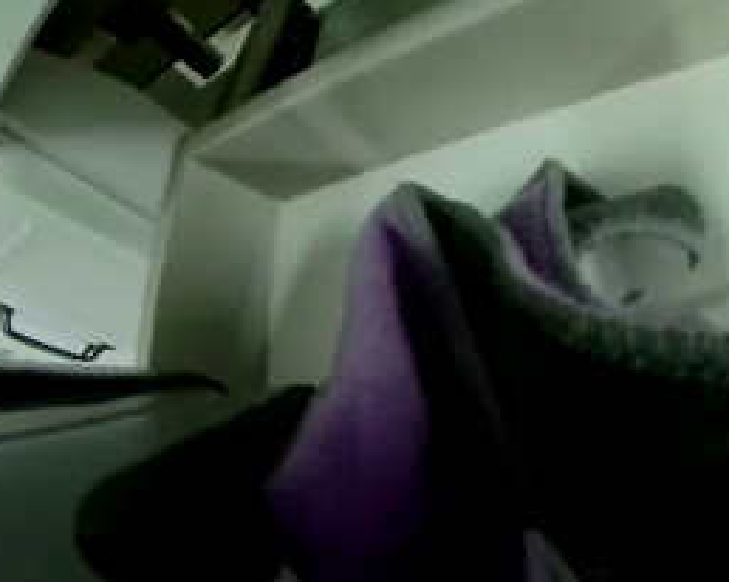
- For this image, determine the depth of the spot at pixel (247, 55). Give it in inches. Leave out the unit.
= 10.0
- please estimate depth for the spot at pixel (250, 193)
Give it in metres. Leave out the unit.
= 0.205
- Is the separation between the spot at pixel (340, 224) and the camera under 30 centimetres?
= yes
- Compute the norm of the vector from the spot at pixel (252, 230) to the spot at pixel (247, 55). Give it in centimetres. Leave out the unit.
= 13.3
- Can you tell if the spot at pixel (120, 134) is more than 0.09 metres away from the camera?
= yes
